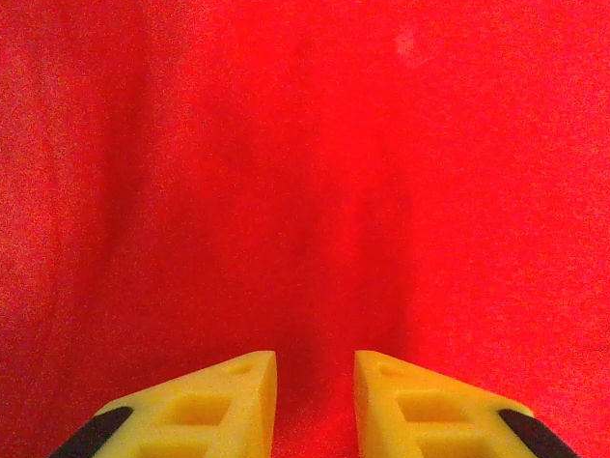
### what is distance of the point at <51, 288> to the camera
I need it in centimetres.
Roughly 9.0 cm.

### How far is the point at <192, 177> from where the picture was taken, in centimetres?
Around 9.5 cm.

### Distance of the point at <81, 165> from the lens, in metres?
Close to 0.090 m.

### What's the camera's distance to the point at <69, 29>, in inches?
About 3.5 in from the camera.

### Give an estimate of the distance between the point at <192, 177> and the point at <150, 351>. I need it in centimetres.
~4.5 cm

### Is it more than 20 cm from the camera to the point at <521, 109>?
nope

